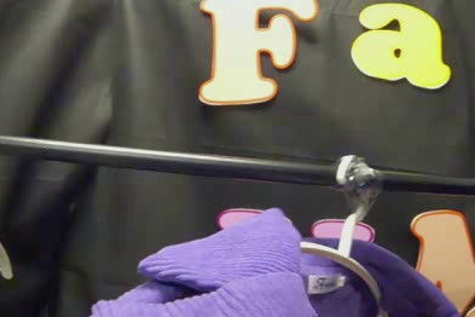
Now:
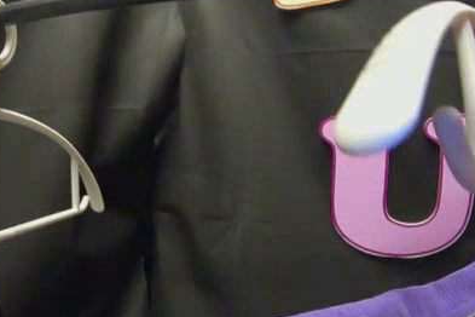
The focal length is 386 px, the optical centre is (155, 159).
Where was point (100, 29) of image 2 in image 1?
[35, 104]
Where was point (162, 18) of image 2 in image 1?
[93, 97]
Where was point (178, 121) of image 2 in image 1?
[93, 194]
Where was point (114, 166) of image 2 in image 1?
[29, 226]
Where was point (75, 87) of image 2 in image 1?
[3, 158]
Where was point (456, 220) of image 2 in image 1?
hidden
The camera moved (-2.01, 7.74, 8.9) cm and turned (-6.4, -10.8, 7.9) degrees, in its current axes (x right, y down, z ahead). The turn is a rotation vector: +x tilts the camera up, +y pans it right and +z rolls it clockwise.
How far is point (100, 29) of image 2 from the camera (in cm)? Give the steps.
In image 1: (35, 104)
Lens distortion: too large to triangulate
Depth by eye ≈ 63.1 cm
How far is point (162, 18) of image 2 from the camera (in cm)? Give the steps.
In image 1: (93, 97)
Lens distortion: too large to triangulate
Depth by eye ≈ 78.2 cm
